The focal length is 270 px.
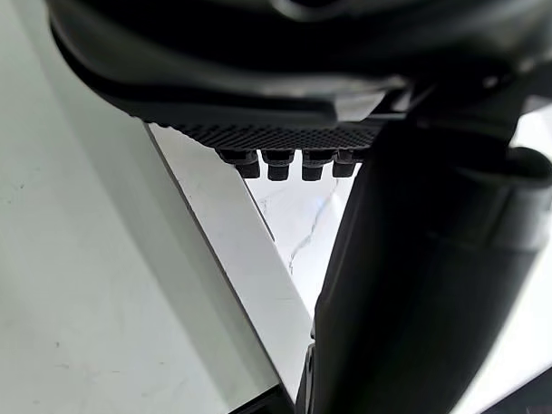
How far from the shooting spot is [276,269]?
7.77 inches

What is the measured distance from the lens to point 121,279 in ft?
0.68

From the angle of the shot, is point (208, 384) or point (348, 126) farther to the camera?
point (208, 384)

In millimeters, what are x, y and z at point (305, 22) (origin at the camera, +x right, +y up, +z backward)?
(5, 30, -46)

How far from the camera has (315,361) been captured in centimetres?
7.0

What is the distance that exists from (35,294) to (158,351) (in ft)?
0.32

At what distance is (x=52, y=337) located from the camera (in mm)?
199

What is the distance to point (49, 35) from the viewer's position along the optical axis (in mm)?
212

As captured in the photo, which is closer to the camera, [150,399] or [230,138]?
[230,138]

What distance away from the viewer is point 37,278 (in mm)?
201

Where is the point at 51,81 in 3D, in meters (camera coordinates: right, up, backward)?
(-0.168, 0.094, -0.211)

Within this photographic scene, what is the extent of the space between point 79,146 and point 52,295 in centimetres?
11.3

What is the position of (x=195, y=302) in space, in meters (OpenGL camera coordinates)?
(-0.063, -0.074, -0.209)

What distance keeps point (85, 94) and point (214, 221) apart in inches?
5.41

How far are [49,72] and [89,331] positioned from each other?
19.6 centimetres

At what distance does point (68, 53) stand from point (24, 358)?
0.792 feet

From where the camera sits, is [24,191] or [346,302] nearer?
[346,302]

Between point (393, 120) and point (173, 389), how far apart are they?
0.24 m

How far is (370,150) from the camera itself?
6.1cm

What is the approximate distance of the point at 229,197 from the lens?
0.651ft

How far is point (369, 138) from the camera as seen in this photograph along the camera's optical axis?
7.1 cm
